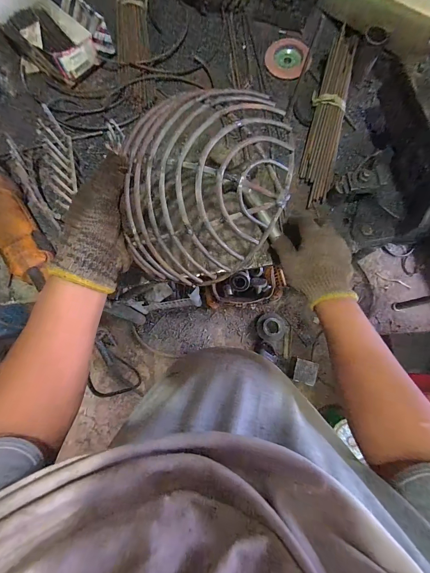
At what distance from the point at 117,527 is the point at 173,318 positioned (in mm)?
1185

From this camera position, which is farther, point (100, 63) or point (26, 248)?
point (100, 63)

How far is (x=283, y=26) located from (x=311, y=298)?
59.6 cm

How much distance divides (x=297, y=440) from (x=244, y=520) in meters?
0.10

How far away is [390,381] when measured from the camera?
33.2 cm

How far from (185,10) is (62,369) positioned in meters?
0.75

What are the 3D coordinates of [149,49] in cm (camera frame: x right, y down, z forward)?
(-13.7, -49.3, 57.8)

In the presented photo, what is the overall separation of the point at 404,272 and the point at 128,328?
4.535 feet

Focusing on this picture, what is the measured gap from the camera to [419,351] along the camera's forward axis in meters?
1.28

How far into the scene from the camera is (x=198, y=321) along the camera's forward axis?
4.399ft

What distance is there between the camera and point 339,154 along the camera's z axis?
1.792 ft

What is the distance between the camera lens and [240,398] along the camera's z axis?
303 millimetres

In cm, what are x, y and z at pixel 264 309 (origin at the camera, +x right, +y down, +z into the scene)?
(23.6, 11.0, 133.8)

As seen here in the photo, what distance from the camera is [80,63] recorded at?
0.54 metres

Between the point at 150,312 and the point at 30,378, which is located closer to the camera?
the point at 30,378

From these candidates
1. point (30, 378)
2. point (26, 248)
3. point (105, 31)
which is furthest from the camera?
point (105, 31)

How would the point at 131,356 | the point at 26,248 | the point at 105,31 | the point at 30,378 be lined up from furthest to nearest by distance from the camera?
the point at 131,356, the point at 105,31, the point at 26,248, the point at 30,378

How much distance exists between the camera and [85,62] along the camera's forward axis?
0.55m

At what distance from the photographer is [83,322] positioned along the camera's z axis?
0.32m

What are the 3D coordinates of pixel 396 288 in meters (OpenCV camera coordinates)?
(0.908, 0.011, 1.387)

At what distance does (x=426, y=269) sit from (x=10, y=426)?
160.9cm

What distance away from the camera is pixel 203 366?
354 millimetres
